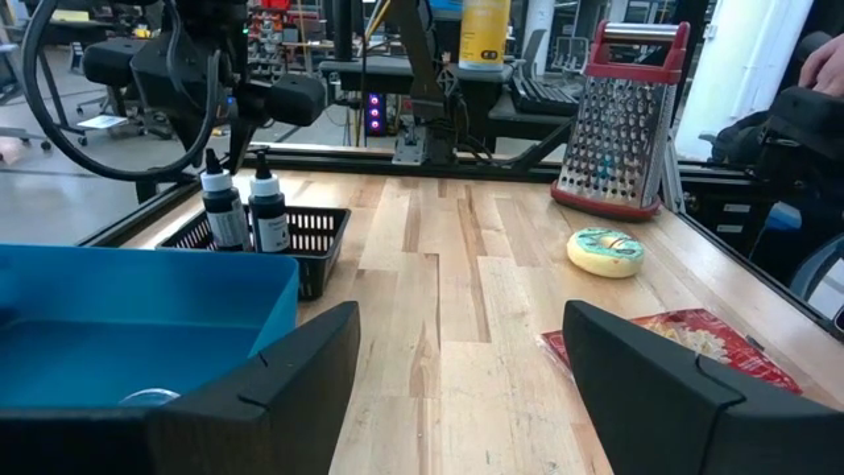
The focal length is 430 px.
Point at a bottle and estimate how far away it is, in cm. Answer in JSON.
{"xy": [220, 197], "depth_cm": 40.8}
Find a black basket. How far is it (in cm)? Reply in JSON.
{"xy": [314, 223], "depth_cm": 46.5}
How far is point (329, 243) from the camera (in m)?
0.471
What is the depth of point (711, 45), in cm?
320.8
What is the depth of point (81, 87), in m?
4.622
